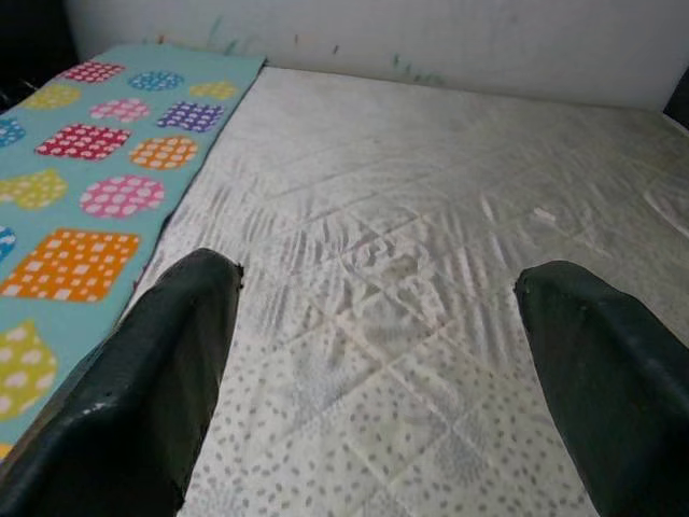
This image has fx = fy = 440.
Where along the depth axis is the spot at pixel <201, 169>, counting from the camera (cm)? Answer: About 83.8 centimeters
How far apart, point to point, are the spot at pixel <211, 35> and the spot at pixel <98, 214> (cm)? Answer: About 85.4 centimeters
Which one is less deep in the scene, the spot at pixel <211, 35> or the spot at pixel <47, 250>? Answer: The spot at pixel <47, 250>
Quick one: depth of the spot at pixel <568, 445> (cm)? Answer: About 8.4 centimeters
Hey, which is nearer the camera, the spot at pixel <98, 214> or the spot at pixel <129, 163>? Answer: The spot at pixel <98, 214>
